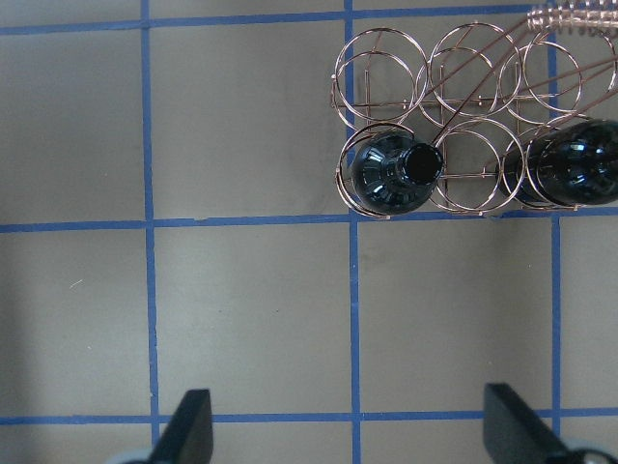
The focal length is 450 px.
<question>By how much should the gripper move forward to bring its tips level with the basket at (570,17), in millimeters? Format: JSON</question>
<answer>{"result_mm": 63}</answer>
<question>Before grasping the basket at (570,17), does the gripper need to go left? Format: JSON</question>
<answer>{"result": false}</answer>
